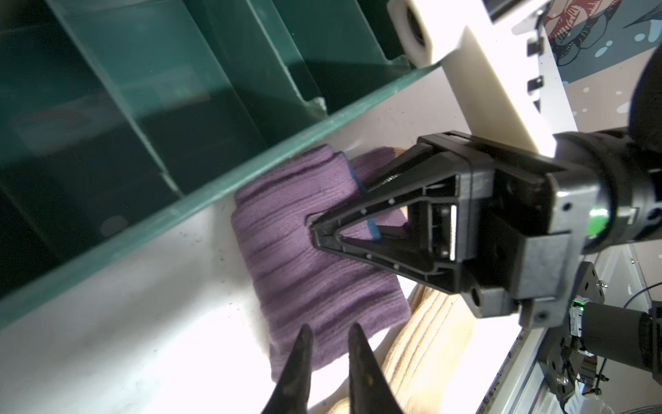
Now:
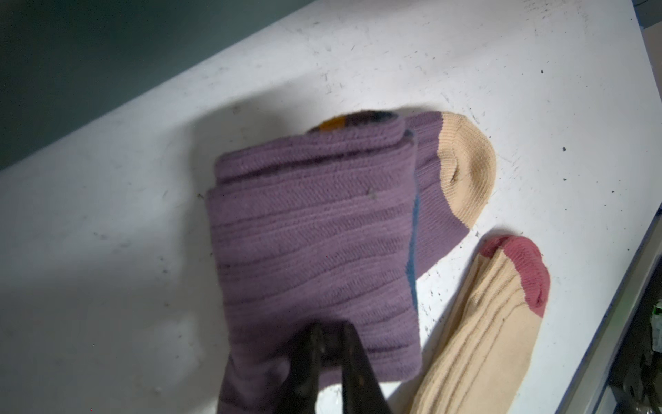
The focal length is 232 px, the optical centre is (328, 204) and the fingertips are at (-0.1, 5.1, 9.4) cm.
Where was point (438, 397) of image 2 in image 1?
[403, 355]
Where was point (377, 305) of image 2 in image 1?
[357, 266]
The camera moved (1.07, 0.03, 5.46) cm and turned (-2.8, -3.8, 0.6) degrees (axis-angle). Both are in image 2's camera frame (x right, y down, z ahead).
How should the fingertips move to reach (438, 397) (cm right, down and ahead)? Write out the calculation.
Same point in image 1: (403, 355)
Lens distortion: small
Corrected for the turn = (403, 355) rotated by (2.8, 3.8, -0.6) degrees = (419, 342)
Parallax in y = 342 − 397 = -55 px
Pixels from centre = 342 − 204 = 138 px
Depth = (focal length × move down − pixels from centre × move ahead) / parallax = (232 × 0.03 − 138 × 5.46) / (-55) = (6.96 − 753.48) / (-55) = -746.52 / (-55) = 13.6 cm
Right of the camera ≈ 6.5 cm
Down from the camera ≈ 10.6 cm
Offset = (right, down, depth) − fingertips = (6.5, 10.6, 13.6) − (-0.1, 5.1, 9.4) = (6.6, 5.5, 4.2) cm
Between the fingers? no
